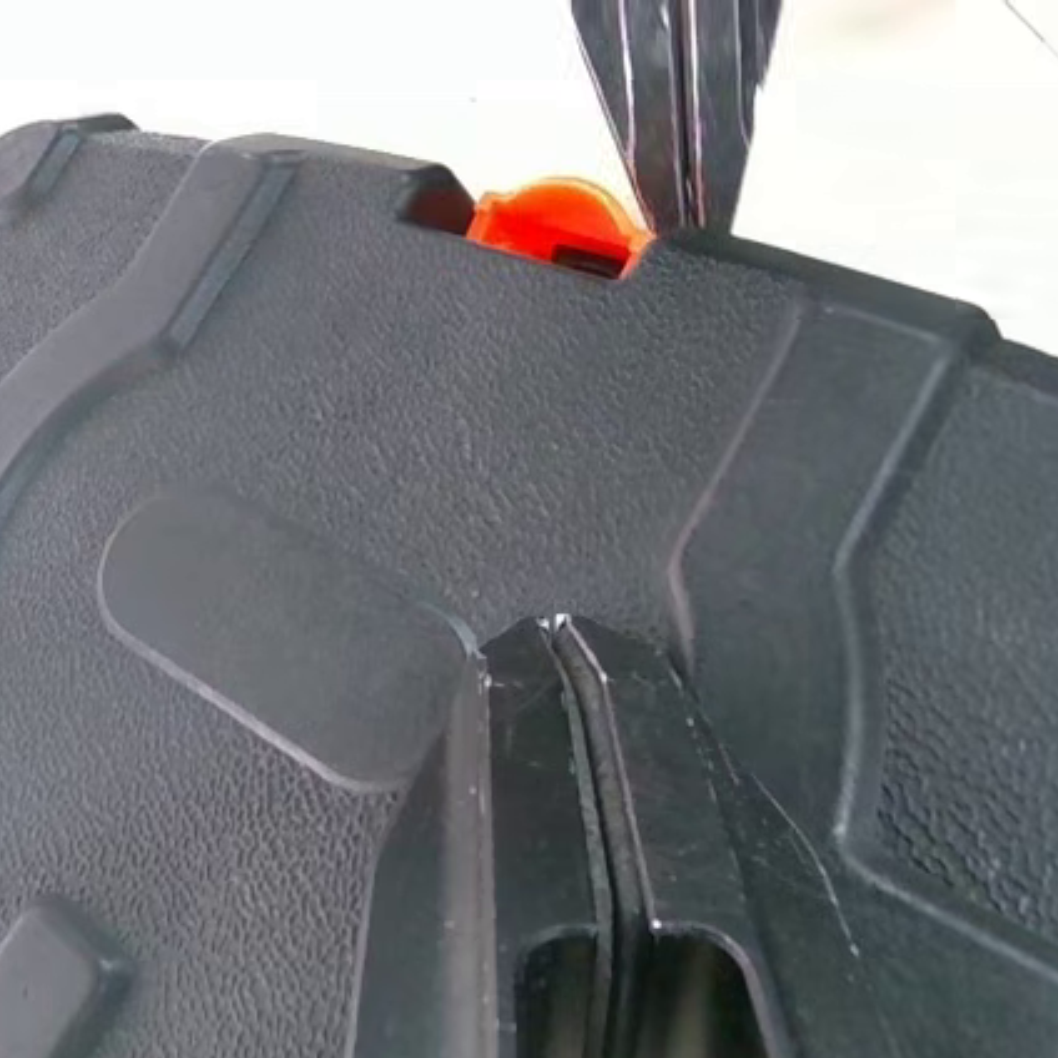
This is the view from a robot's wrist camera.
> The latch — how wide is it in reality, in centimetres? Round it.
1 centimetre
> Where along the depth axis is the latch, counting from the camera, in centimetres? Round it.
13 centimetres
